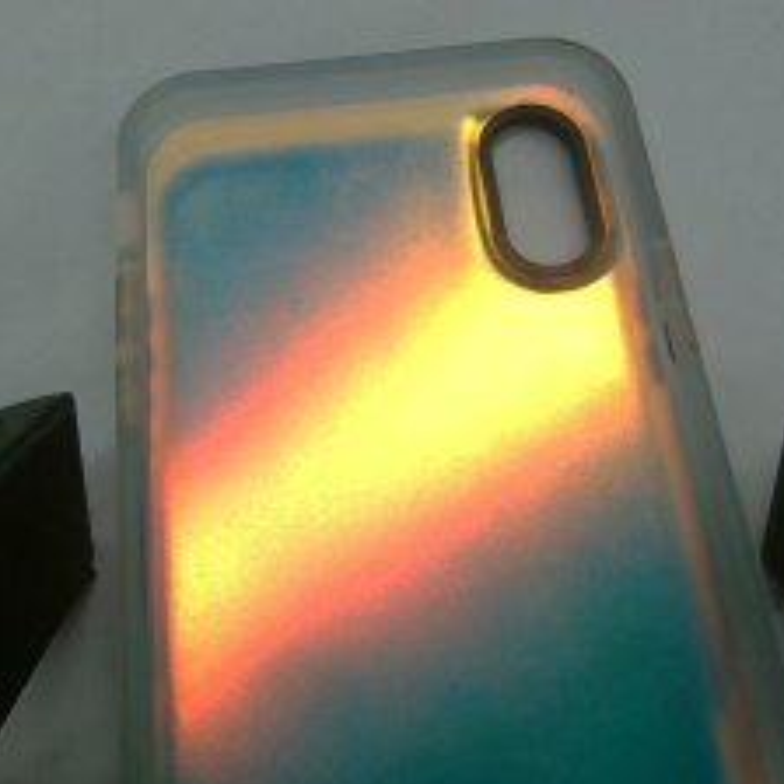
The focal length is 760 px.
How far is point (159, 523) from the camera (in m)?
0.099
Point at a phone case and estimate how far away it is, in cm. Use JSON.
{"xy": [404, 456], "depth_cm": 10.2}
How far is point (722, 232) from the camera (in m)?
0.113
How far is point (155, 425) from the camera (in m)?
0.104
